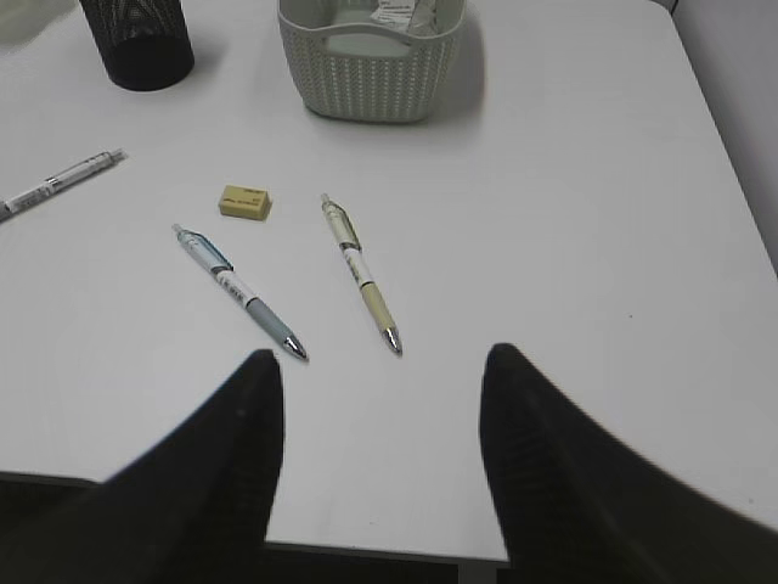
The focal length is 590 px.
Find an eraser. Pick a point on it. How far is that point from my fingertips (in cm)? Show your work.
Where the fingertips would meet: at (385, 395), depth ≈ 12.1 cm
Eraser: at (244, 202), depth ≈ 43.9 cm
Ahead = object depth − fingertip depth = 43.9 − 12.1 = 31.8 cm
Right of the fingertips ≈ -10.7 cm
Down from the fingertips ≈ -7.5 cm
Straight-line distance = √(ahead² + right² + down²) = √(31.8² + (-10.7)² + (-7.5)²) = 34.4 cm
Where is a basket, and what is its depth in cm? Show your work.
Location: (365, 79)
Opposite edges: (287, 62), (452, 62)
Span in the image = 452 − 287 = 165 px
True span ≈ 13.2 cm
Depth = focal length × true span ÷ span in the image = 590 × 13.2 ÷ 165 = 47.2 cm
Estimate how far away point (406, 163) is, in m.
0.488
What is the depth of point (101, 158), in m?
0.464
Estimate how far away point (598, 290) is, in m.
0.417
